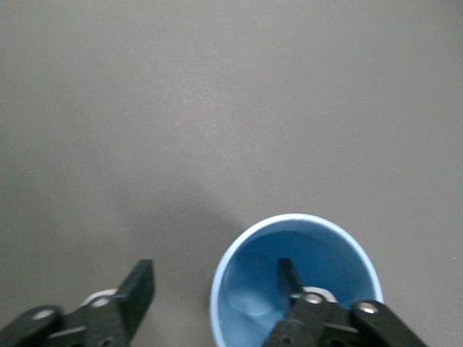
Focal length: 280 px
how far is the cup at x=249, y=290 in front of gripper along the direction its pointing 5.3 centimeters
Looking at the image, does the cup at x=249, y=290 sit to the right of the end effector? Yep
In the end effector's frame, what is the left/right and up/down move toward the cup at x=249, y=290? Right 2.3 centimeters, down 3.2 centimeters
